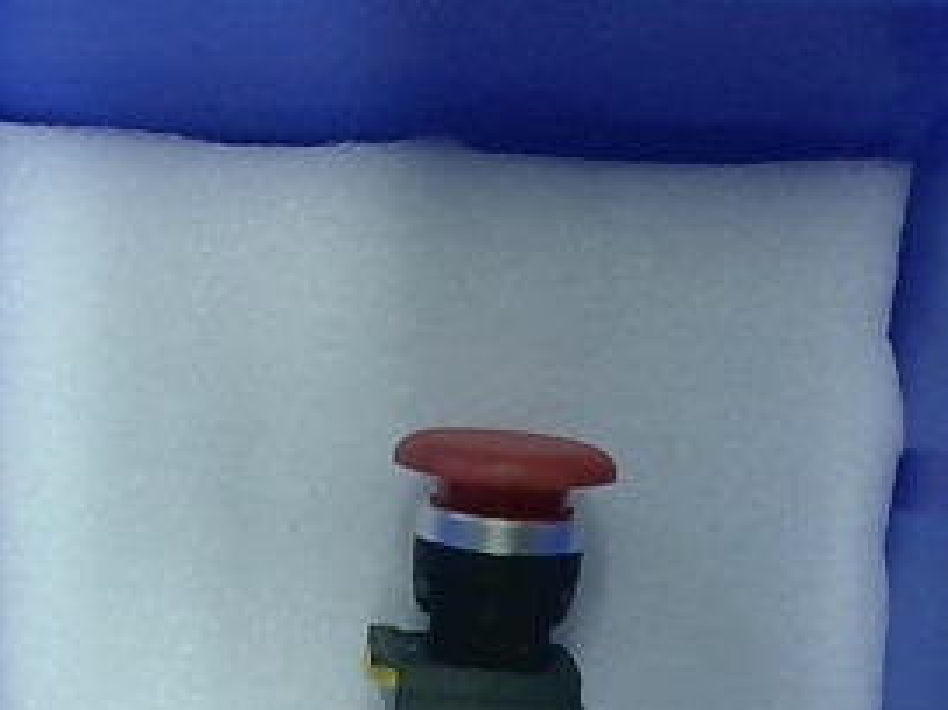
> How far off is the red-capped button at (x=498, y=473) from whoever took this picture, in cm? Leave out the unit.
26.7
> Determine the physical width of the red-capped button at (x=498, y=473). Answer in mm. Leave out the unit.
14
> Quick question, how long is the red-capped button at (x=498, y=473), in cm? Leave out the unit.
3.4
